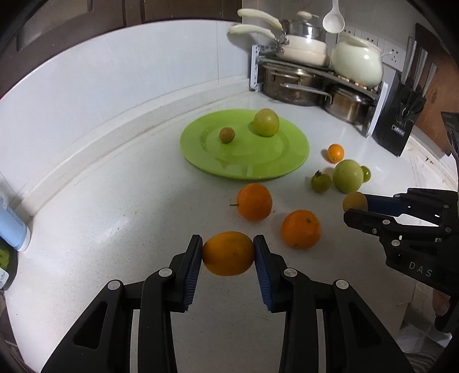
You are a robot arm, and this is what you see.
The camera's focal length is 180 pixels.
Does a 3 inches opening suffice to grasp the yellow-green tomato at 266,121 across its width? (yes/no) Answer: yes
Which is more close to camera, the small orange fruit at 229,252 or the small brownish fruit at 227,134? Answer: the small orange fruit
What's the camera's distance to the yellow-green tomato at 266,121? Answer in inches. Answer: 11.4 inches
